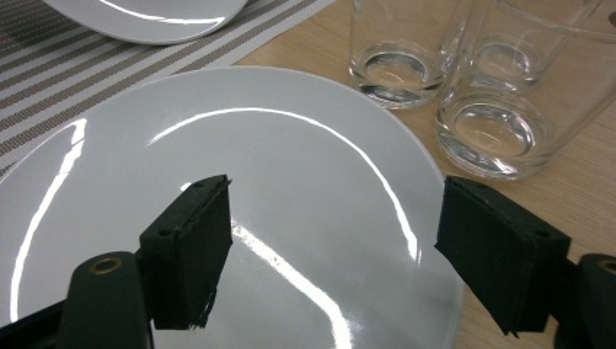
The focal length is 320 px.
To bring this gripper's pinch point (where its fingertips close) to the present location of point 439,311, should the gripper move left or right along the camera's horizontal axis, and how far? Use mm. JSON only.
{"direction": "right", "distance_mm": 38}

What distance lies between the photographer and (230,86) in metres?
0.193

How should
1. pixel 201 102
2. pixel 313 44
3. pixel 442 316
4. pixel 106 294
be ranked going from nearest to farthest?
1. pixel 106 294
2. pixel 442 316
3. pixel 201 102
4. pixel 313 44

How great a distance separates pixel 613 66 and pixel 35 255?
0.241 metres

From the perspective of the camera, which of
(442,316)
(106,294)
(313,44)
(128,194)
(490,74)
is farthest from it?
(313,44)

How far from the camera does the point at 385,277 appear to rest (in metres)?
0.129

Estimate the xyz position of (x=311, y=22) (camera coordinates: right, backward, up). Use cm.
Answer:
(0.4, -28.0, 13.5)

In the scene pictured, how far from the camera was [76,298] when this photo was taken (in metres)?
0.053

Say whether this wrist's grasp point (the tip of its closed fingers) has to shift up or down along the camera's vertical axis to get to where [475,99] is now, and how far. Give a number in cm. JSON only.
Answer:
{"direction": "up", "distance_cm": 4.2}

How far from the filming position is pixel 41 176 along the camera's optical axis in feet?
0.493

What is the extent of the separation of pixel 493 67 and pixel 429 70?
0.191ft

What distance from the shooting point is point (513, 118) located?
14.9 cm

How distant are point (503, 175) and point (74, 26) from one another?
35.6 cm

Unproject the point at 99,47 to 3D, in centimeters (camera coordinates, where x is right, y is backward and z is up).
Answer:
(-17.0, -25.7, 10.4)

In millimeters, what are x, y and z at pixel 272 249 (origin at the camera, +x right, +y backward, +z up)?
(-16, -142, -34)

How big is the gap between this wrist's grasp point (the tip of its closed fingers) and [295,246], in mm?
42

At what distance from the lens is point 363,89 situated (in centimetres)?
20.9

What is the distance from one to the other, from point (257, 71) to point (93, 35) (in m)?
0.179

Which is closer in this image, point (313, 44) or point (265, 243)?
point (265, 243)

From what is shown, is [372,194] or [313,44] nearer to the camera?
[372,194]

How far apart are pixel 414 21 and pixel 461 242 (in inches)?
5.61

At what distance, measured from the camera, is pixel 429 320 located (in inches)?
4.31

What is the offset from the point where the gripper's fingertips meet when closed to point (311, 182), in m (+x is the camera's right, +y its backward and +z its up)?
(-0.006, -0.051, 0.002)

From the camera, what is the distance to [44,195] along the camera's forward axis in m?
0.148

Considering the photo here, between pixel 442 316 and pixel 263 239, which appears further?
pixel 263 239

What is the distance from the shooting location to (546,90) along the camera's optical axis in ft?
0.428

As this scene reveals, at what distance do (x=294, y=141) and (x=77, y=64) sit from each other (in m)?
0.194
